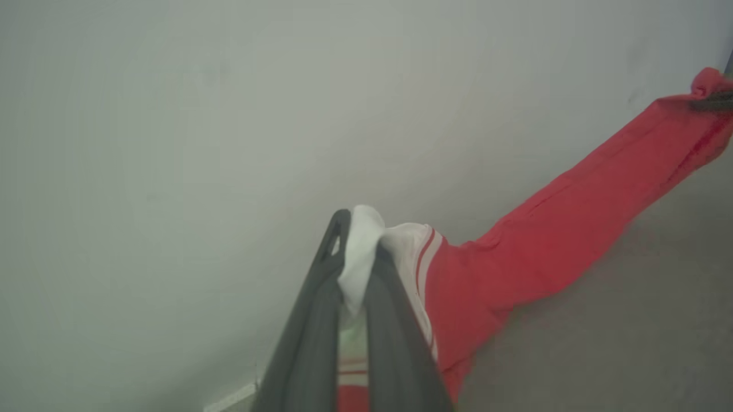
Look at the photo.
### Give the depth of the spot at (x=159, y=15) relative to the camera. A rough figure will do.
The spot at (x=159, y=15) has a depth from the camera of 23 cm.

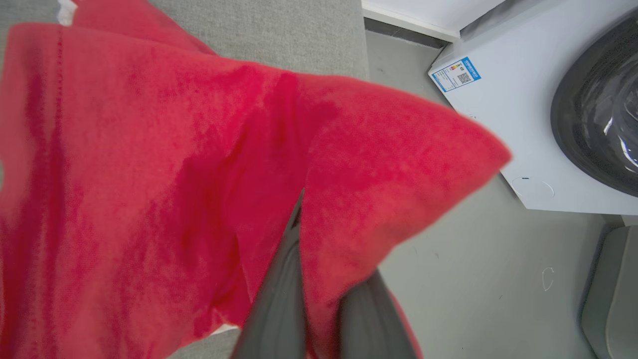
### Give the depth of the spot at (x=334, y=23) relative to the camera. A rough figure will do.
The spot at (x=334, y=23) has a depth from the camera of 20 cm.

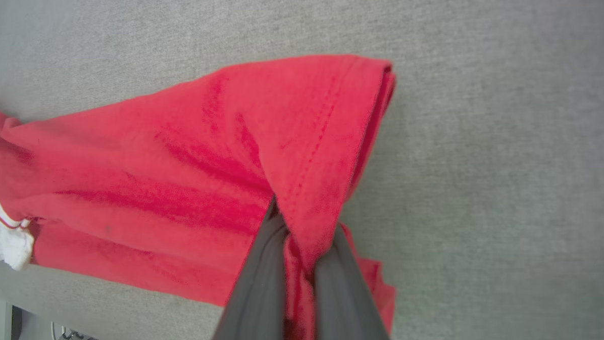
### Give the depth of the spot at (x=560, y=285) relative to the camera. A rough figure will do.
The spot at (x=560, y=285) has a depth from the camera of 11 cm.

